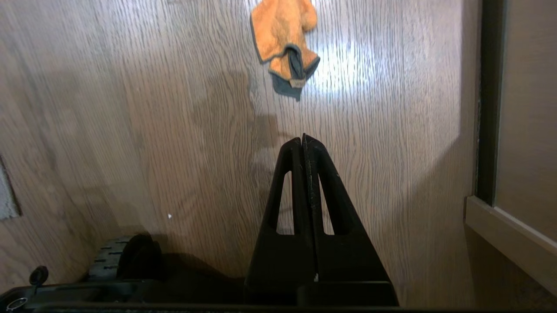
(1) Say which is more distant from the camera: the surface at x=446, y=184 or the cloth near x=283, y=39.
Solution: The surface at x=446, y=184, I'd say.
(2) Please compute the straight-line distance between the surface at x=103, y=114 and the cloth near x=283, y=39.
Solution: Roughly 35.3 cm.
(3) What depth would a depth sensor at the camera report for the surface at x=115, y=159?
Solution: It's roughly 53.2 cm from the lens.
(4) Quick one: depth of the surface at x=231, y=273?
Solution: I'd estimate 58.2 cm.
